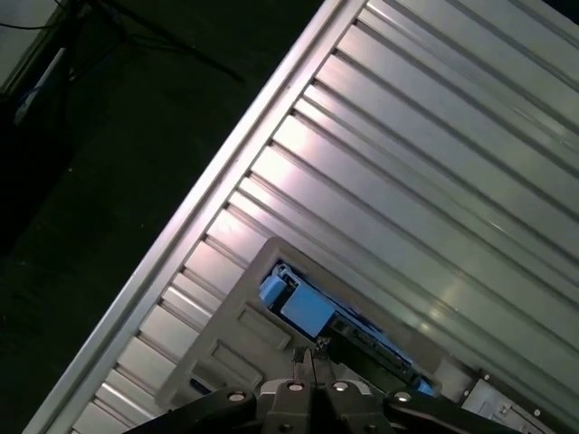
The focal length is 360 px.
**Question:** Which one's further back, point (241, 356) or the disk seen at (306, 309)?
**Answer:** Point (241, 356).

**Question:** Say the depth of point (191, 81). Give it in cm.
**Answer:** 120.7cm.

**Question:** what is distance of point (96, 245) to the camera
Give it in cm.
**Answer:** 117.3cm.

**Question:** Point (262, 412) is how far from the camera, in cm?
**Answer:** 10.9cm.

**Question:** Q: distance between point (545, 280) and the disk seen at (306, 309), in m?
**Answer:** 0.309m.

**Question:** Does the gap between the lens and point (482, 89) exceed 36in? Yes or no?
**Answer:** No.

